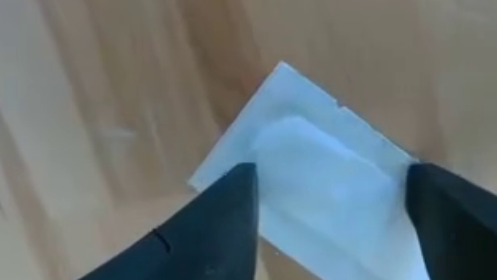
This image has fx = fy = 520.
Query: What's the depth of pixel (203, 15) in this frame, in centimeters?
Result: 7.6
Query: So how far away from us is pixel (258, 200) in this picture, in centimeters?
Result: 8.9
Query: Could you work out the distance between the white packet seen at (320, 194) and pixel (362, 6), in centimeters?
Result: 3.2
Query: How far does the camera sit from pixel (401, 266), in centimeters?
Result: 9.1
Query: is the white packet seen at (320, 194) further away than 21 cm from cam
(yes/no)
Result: no
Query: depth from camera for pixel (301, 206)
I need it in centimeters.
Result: 8.8
